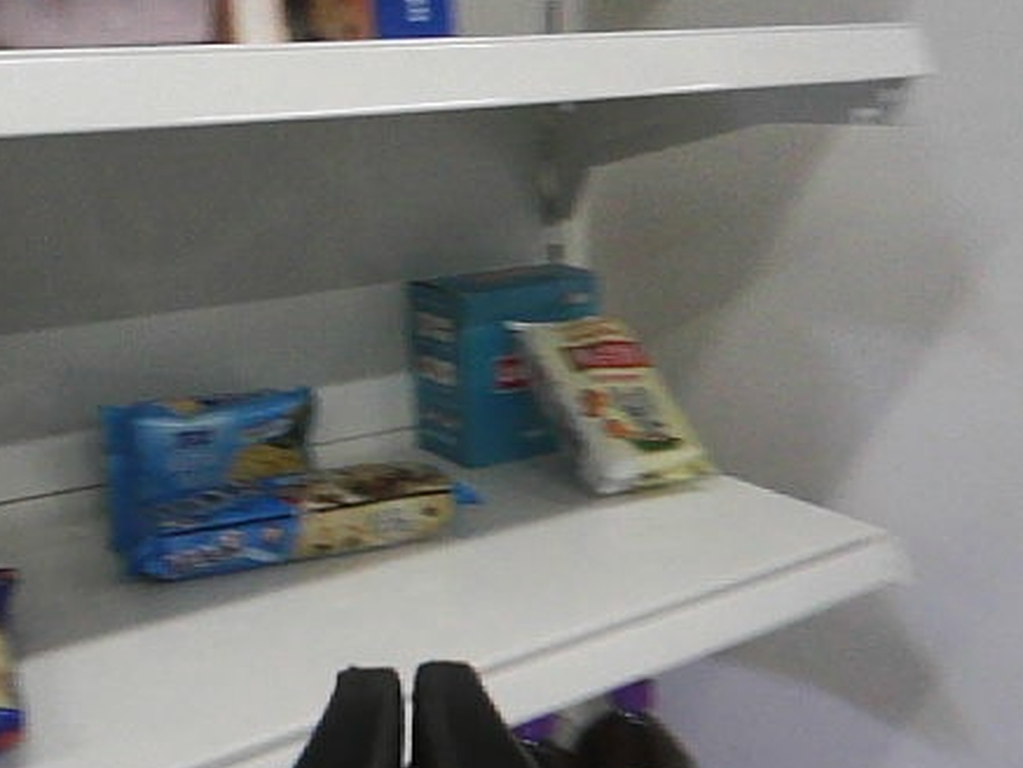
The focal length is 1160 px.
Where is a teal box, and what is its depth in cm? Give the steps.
Location: (481, 417)
Edge pixels: (499, 270), (516, 457)
Span in the image = sqrt((516 - 499)**2 + (457 - 270)**2) = 188 px
Actual span ~ 15.4 cm
Distance = focal length * actual span / span in the image = 1160 * 15.4 / 188 = 95.0 cm
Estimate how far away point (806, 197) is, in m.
0.896
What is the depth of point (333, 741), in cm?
9.9
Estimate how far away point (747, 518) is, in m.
0.837
